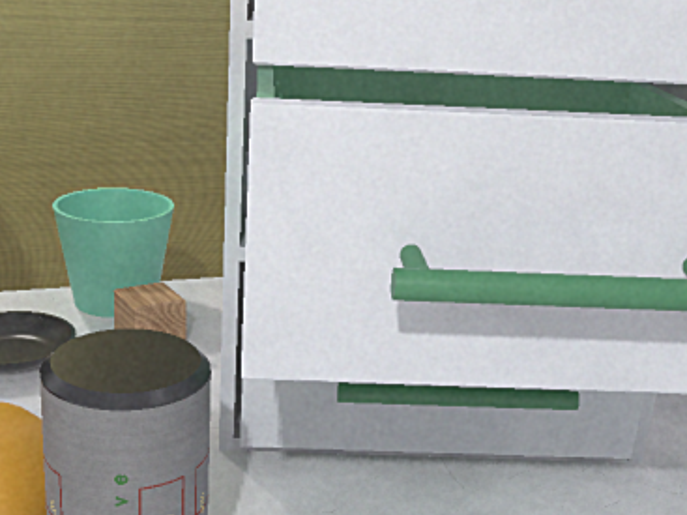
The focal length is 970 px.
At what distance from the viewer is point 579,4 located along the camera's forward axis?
0.336 meters

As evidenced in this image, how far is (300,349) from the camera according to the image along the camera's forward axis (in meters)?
0.358

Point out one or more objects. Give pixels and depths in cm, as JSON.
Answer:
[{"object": "cup", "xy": [111, 244], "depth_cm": 67.9}]

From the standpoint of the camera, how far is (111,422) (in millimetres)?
345

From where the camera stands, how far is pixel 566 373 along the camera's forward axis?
0.369 metres

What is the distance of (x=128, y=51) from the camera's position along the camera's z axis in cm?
96.9

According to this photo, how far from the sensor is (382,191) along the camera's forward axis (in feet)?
1.115

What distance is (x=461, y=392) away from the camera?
1.617 ft

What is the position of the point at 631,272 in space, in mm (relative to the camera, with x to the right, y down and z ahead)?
(104, 6, 357)

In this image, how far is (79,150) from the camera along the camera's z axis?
984 millimetres

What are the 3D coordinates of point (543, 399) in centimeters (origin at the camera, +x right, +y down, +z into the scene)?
(10.1, 7.2, 49.6)
